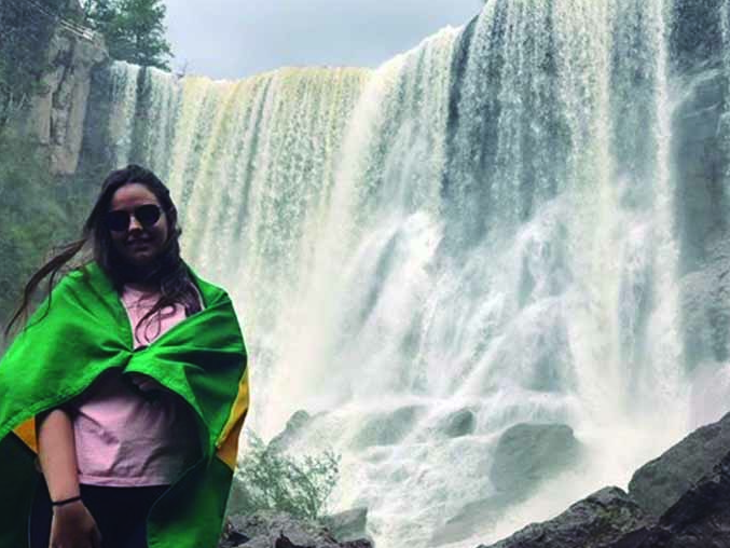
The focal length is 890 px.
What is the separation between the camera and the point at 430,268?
788 inches

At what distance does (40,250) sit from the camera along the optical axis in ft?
73.4

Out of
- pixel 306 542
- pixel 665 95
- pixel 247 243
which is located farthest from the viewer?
pixel 247 243

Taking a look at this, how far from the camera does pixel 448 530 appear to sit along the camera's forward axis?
494 inches

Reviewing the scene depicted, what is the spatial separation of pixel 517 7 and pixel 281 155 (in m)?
7.52

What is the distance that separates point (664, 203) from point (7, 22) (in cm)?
1838

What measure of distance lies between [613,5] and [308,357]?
10.4m

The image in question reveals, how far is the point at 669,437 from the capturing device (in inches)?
588

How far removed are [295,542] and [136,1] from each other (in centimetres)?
3726

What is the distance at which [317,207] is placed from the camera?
23.4 m

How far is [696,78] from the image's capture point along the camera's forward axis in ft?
58.9

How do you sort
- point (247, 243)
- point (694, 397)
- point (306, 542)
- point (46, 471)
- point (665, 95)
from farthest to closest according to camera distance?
point (247, 243)
point (665, 95)
point (694, 397)
point (306, 542)
point (46, 471)

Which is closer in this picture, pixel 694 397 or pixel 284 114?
pixel 694 397

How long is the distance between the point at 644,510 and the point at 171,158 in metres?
21.2

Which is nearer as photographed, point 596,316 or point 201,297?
point 201,297

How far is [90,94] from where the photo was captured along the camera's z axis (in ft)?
87.4

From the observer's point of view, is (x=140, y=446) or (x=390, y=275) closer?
(x=140, y=446)

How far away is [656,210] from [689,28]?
3882mm

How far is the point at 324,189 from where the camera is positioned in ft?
76.4

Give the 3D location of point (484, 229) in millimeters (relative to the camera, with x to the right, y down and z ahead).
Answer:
(2660, -993, 19825)

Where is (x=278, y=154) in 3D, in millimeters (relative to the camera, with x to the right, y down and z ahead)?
(-2330, -3216, 24087)

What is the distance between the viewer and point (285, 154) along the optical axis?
78.8 ft

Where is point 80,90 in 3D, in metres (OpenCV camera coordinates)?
(-8.42, -5.44, 26.39)
